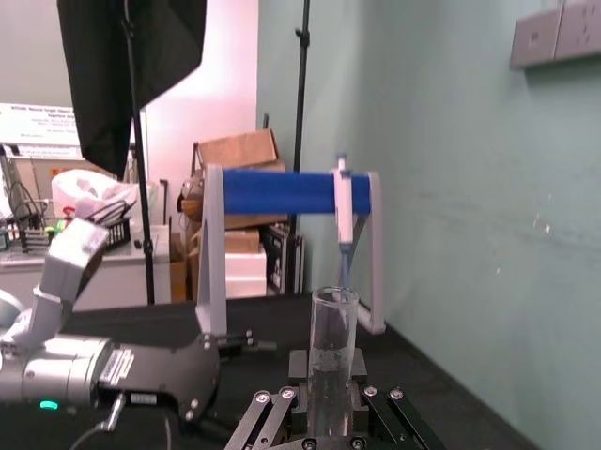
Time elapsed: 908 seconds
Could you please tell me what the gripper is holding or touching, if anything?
A clear, cylindrical tube

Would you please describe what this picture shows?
A robot gripper is at a clear cylindrical container on a black surface, with a pipette hanging on a blue and grey stand, another robot arm to the left, and boxes and other clutter in the background.

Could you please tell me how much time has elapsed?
The time elapsed is 908 seconds.

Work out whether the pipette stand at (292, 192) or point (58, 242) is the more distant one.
pipette stand at (292, 192)

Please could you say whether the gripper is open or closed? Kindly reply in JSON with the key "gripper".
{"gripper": "closed"}

